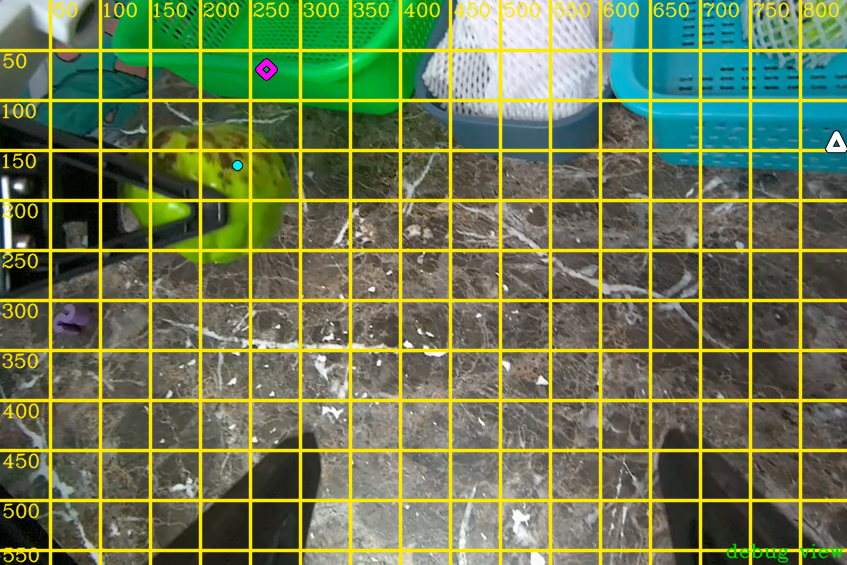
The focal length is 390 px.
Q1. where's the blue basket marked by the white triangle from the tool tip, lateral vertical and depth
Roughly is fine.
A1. right 0.21 metres; up 0.03 metres; forward 0.17 metres

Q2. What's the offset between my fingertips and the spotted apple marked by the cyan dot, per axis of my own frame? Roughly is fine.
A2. left 0.13 metres; up 0.03 metres; forward 0.13 metres

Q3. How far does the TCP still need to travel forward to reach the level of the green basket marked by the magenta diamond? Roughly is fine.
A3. 0.29 metres

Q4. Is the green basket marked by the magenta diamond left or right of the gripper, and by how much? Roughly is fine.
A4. left 0.18 metres

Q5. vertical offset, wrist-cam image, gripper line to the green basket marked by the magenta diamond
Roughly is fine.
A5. up 0.06 metres

